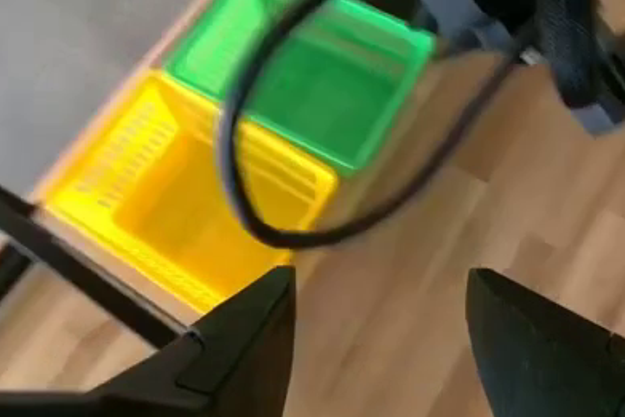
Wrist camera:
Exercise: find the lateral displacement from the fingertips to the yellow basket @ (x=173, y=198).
Left by 5.4 inches.
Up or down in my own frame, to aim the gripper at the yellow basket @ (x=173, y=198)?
Down.
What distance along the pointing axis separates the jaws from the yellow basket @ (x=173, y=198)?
10.4 inches.
